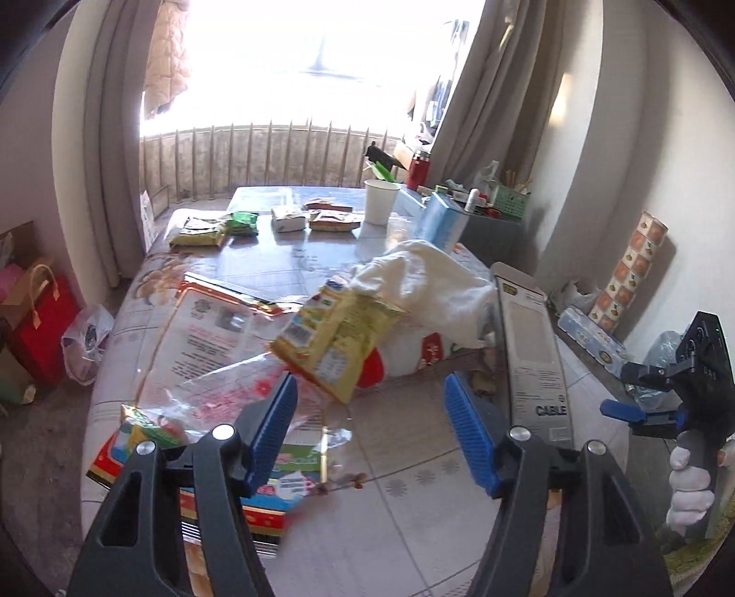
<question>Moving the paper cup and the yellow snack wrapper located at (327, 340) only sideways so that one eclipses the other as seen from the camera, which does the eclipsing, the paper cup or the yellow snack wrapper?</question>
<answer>The yellow snack wrapper</answer>
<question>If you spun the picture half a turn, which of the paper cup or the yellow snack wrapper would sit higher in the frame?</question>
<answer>The yellow snack wrapper</answer>
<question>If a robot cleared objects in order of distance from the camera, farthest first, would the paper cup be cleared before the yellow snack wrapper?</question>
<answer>Yes</answer>
